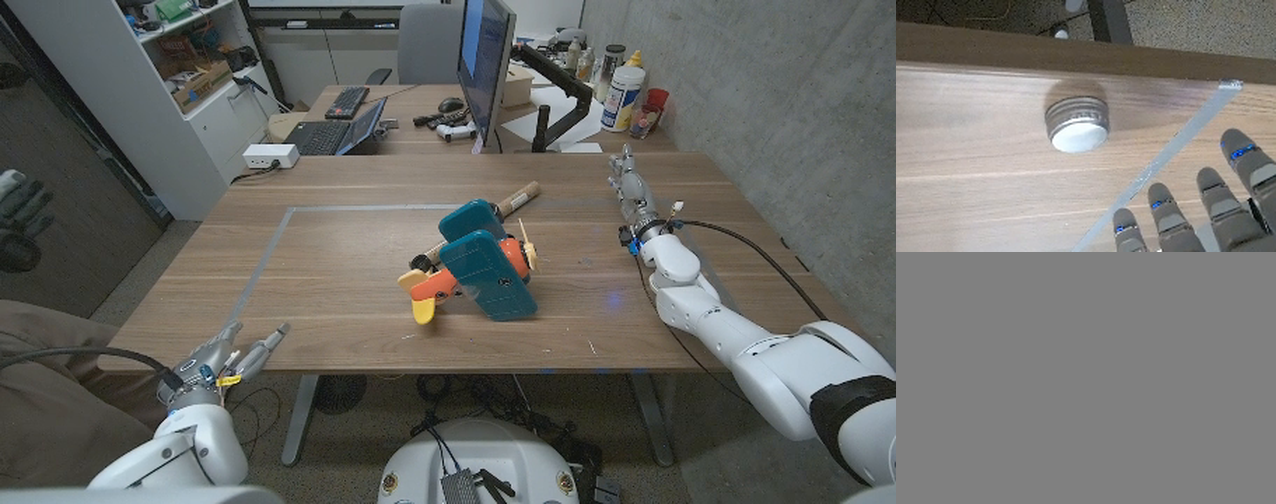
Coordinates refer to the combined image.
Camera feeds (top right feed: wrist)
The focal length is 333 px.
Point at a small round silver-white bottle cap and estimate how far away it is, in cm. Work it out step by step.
Position in the image: (1078, 122)
Opposite edges: (1047, 124), (1108, 124)
Apparent size = 1108 - 1047 = 61 px
Physical size ~ 3.6 cm
Distance = focal length * physical size / apparent size = 333 * 3.6 / 61 = 19.7 cm
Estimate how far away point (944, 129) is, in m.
0.19
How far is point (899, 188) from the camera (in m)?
0.24
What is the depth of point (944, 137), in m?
0.20
